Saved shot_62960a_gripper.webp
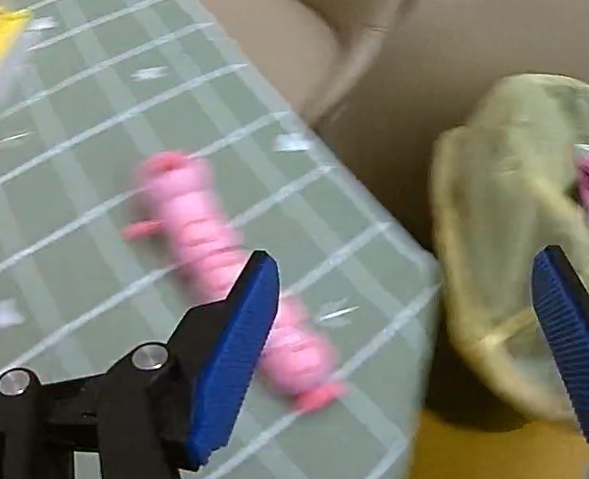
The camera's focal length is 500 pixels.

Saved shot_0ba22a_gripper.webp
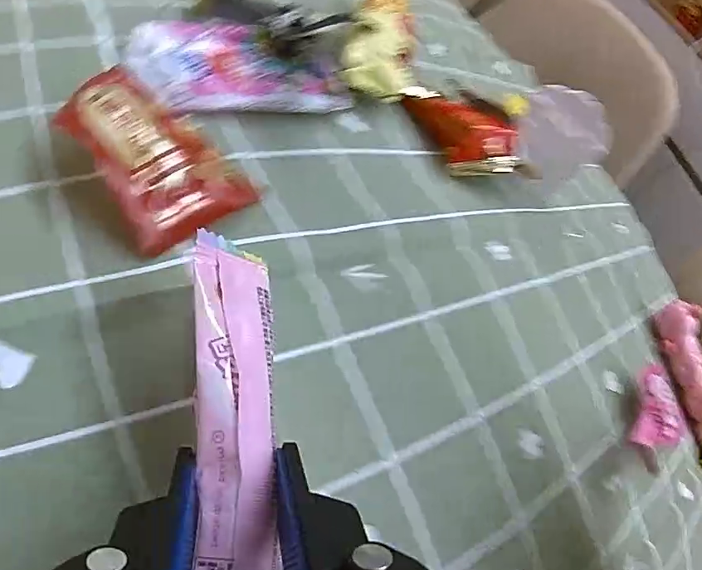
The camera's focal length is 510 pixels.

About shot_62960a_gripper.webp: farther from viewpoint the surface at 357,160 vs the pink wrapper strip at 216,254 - the surface at 357,160
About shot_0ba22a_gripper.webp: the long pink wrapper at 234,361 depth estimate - 117 mm
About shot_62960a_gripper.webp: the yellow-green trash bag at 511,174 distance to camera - 247 mm
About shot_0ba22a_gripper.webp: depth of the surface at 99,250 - 159 mm
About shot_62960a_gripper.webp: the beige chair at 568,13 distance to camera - 303 mm
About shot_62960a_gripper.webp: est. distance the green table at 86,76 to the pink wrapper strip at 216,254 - 161 mm
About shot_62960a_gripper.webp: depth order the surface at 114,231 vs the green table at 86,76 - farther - the green table at 86,76
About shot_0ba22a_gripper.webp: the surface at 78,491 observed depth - 118 mm
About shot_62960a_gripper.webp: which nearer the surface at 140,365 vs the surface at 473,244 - the surface at 140,365
